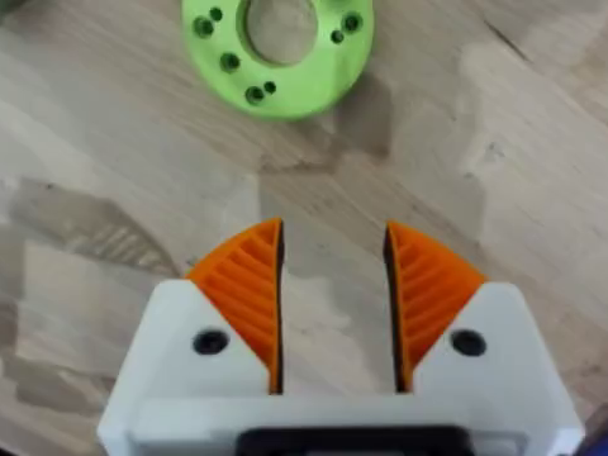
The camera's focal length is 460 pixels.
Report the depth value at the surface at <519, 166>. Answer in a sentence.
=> It's about 0.253 meters away.
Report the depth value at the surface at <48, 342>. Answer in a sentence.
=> It's about 0.329 meters away.
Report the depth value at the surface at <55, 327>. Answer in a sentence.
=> It's about 0.323 meters away.
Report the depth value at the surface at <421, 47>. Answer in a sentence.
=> It's about 0.229 meters away.
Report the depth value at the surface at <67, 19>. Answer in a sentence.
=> It's about 0.235 meters away.
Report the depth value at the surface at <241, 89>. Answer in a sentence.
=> It's about 0.226 meters away.
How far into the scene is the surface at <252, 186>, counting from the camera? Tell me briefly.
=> Around 0.269 meters.
